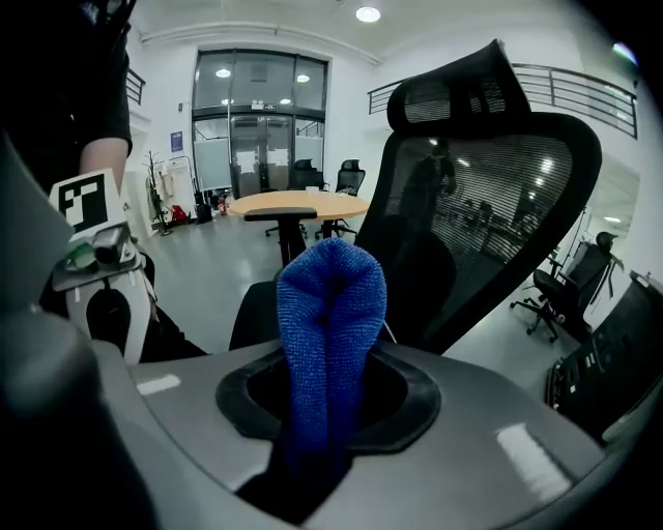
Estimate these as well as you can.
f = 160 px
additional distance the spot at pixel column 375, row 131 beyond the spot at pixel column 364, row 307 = 3.70 meters.
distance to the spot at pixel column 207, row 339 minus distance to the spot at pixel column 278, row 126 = -2.40 meters.
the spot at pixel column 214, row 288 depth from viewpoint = 1.30 meters.
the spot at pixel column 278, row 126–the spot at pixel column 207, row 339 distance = 4.70 meters.
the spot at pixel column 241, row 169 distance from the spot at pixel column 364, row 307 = 4.63 meters.
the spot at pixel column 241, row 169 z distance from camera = 3.37 meters.
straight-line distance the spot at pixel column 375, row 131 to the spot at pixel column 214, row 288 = 5.28 meters.
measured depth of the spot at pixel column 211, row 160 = 2.88 meters.
